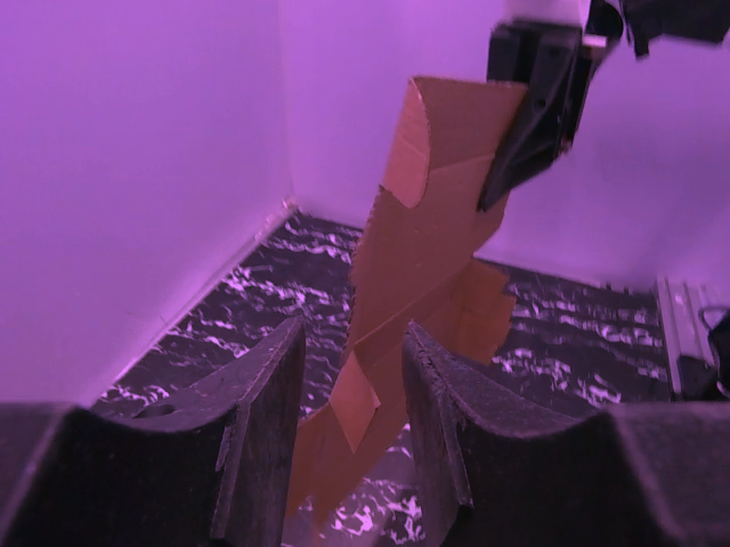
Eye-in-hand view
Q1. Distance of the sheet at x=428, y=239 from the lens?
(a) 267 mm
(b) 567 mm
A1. (a)

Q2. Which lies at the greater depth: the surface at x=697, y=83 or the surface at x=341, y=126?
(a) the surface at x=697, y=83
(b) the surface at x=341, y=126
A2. (b)

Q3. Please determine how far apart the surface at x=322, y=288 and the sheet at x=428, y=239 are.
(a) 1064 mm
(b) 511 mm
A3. (b)

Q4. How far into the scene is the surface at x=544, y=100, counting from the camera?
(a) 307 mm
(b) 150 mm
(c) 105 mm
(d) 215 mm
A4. (a)

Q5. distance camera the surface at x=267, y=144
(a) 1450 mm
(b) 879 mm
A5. (b)

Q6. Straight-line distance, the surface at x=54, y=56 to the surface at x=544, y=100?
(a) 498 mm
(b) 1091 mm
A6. (a)

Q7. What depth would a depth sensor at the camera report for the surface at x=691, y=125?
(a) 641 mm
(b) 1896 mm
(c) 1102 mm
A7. (a)

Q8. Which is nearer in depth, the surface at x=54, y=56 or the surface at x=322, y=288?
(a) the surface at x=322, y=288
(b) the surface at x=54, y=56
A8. (b)

